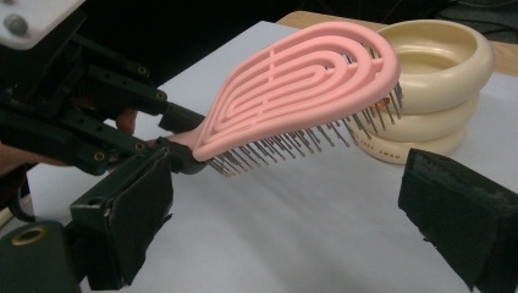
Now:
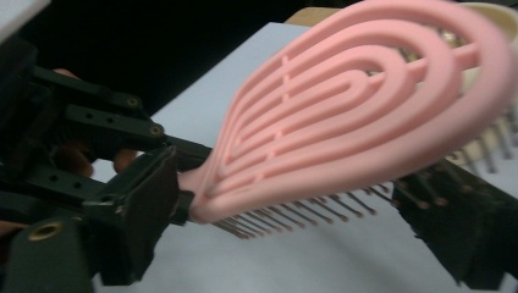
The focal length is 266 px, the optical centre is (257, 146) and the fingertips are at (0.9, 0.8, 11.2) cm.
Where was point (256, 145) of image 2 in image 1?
[248, 108]
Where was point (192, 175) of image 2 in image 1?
[187, 134]
